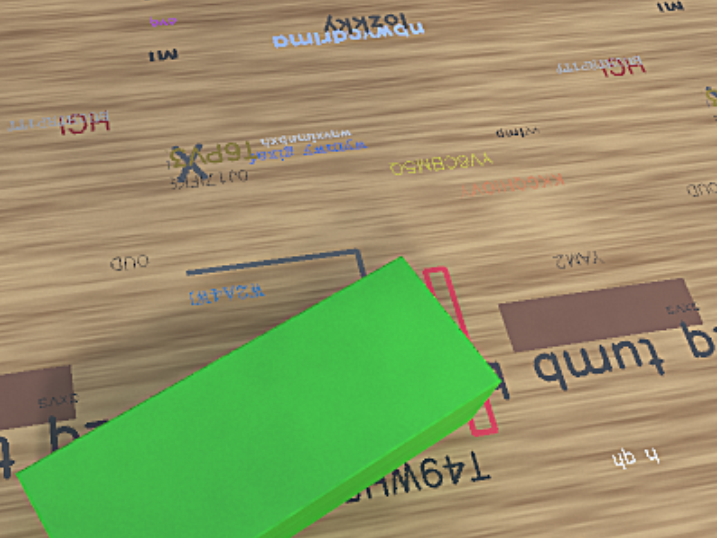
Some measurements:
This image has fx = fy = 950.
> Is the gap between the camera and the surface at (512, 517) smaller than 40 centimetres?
yes
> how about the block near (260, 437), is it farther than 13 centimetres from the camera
yes
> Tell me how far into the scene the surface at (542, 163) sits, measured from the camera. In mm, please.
326 millimetres
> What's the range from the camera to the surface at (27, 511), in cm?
24.3 centimetres
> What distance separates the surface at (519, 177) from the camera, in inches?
12.7 inches
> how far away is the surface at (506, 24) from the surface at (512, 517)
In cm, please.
18.1 centimetres
